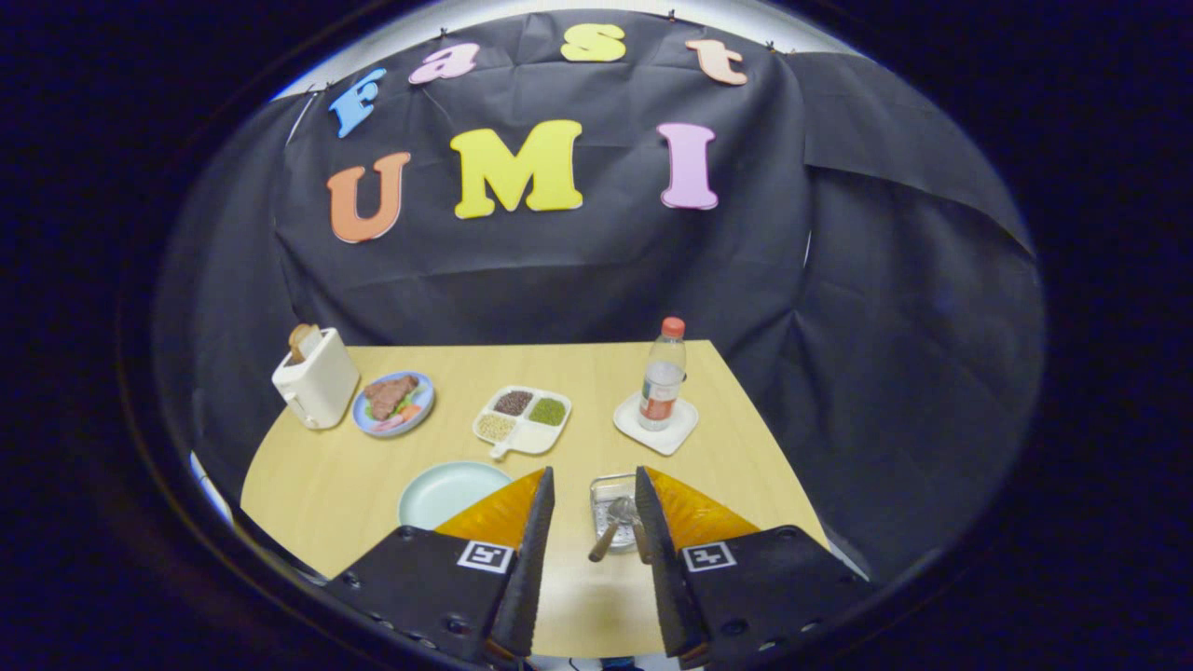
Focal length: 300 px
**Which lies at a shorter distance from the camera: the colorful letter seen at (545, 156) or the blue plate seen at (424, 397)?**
the blue plate

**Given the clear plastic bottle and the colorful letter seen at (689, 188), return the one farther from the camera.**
the colorful letter

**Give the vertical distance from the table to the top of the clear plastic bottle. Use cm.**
21.7 cm

